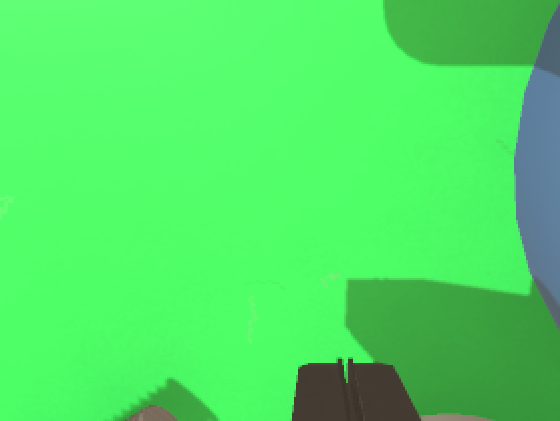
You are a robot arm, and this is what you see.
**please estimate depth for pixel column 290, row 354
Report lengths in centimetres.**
It's about 13.1 centimetres away.

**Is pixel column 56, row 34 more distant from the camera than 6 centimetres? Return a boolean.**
true

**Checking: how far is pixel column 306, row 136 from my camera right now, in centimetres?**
I'd estimate 11.2 centimetres.

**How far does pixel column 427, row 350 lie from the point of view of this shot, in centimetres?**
Close to 13.1 centimetres.

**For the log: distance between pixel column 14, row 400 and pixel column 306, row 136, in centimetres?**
Approximately 6.7 centimetres.

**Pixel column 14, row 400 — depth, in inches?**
Approximately 5.3 inches.

